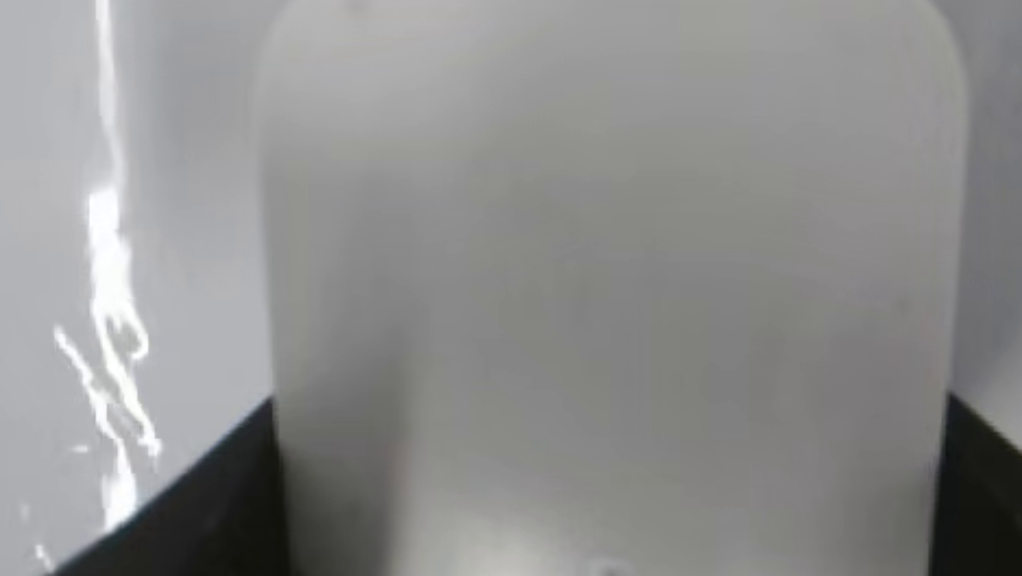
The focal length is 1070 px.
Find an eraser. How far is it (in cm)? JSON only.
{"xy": [611, 243], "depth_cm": 9.6}
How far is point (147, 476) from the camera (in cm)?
16.9
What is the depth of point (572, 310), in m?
0.097
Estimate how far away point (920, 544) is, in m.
0.100
